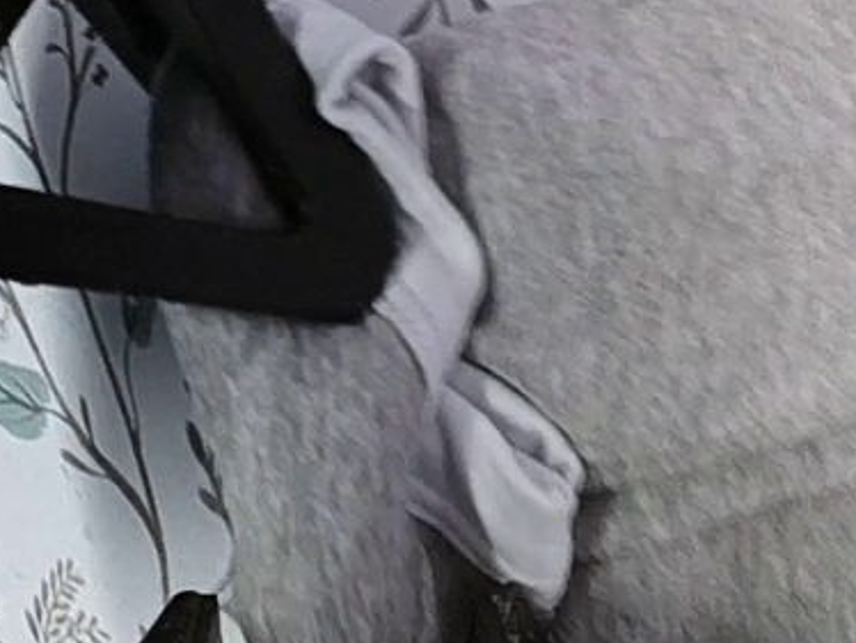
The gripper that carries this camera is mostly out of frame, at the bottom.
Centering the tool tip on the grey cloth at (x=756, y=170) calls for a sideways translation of six centimetres to the right.
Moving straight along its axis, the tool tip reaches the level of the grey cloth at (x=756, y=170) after three centimetres.
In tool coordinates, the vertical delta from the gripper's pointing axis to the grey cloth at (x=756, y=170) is five centimetres up.
